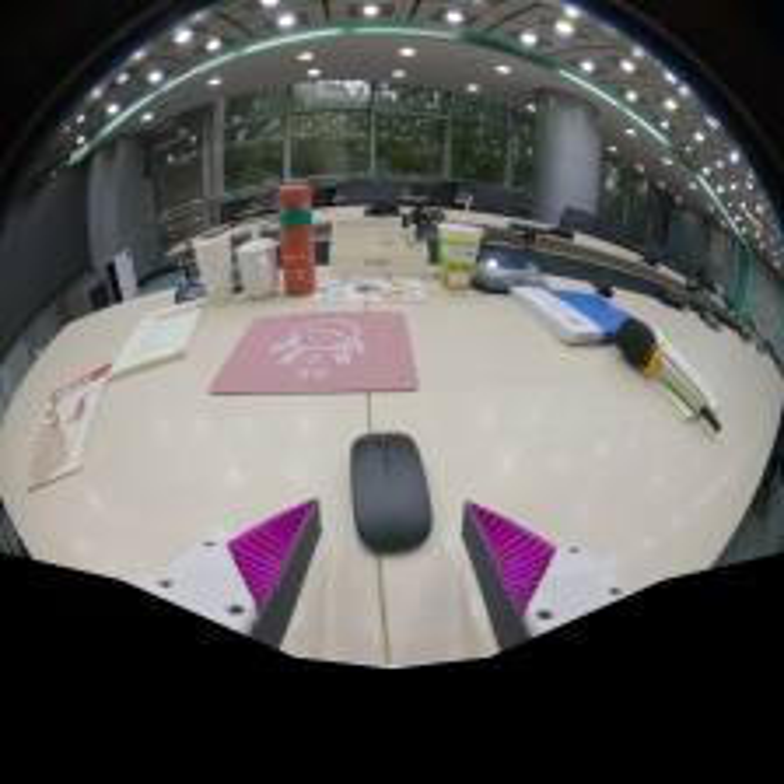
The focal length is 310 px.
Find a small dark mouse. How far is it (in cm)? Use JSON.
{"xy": [390, 495], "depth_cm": 21.4}
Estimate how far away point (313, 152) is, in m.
3.690
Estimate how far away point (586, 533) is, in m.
0.201
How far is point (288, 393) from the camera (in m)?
0.337
